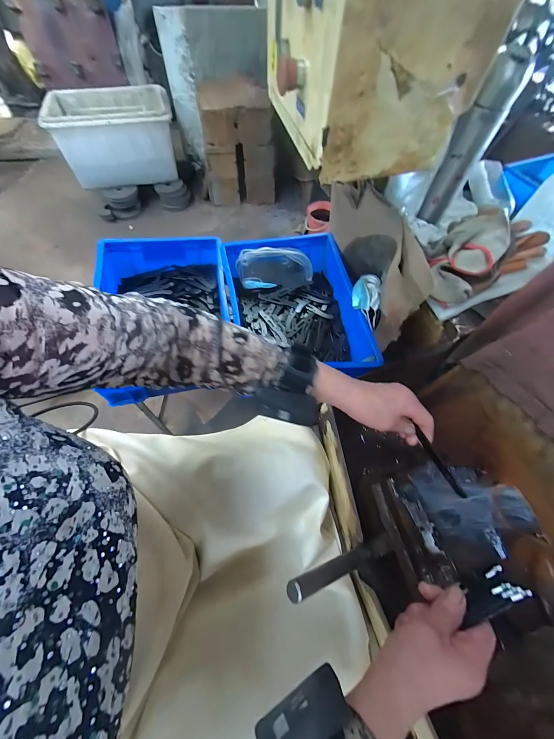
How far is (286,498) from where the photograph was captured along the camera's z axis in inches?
15.73

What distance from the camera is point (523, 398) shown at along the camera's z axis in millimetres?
362

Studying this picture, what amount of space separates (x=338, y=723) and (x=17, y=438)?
1.038 ft

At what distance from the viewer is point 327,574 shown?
0.30 metres

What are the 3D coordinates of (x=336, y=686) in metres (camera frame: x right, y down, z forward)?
(0.047, 0.255, 0.225)

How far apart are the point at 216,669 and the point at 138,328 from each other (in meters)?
0.38

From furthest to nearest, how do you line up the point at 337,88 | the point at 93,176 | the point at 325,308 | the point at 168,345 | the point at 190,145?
1. the point at 190,145
2. the point at 93,176
3. the point at 325,308
4. the point at 337,88
5. the point at 168,345

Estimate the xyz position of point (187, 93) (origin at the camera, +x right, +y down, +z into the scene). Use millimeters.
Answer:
(-582, -1793, 1817)

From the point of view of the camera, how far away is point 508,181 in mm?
660

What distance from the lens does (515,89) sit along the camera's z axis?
398 millimetres

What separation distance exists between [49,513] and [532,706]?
1.928 ft

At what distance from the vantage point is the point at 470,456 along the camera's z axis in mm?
466

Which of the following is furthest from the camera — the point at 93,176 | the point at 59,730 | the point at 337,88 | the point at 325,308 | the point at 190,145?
the point at 190,145

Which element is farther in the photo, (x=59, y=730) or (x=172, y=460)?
(x=172, y=460)

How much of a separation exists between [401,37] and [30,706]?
0.59 meters

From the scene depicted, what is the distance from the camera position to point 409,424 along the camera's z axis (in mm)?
368

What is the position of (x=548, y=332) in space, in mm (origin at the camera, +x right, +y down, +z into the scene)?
(337, -46, 346)

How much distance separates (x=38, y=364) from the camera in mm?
179

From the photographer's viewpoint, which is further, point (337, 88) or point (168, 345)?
point (337, 88)

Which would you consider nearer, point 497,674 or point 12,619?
point 12,619

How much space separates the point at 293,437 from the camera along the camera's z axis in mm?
473

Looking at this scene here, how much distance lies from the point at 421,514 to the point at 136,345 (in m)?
0.42

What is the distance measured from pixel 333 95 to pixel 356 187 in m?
0.27
